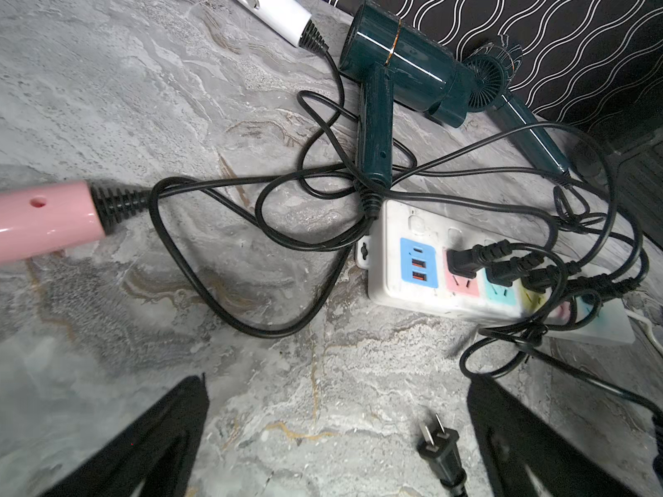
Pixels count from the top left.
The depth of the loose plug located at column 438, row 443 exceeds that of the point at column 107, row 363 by 3.8 cm.
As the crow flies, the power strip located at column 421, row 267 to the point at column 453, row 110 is 19.9 cm.
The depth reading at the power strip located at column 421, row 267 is 21.8 cm.
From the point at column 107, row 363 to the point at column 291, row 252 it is 12.2 cm.
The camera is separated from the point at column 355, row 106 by 29.8 cm.
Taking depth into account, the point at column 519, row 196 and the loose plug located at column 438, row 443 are 29.9 cm apart.
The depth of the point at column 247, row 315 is 18.9 cm.
